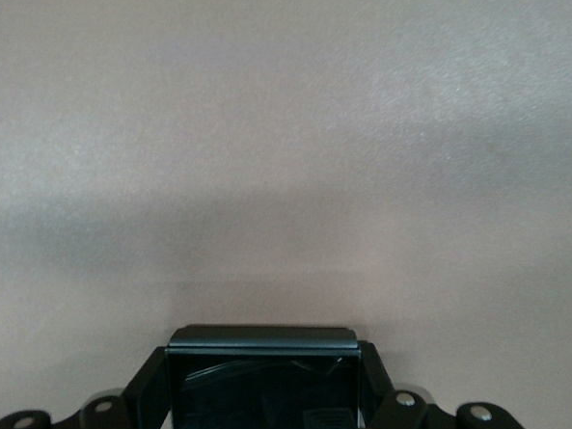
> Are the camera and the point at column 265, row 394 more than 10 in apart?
no
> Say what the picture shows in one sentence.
The picture shows a bare, softly lit pinkish-grey surface with faint shadows, and part of a black gripper at the bottom edge.
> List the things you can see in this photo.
Only a black gripper with silver-coloured screws and a plain greyish surface are in view.
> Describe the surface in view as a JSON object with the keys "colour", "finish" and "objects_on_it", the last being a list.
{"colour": "pinkish grey", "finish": "smooth with a slight sheen", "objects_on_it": []}
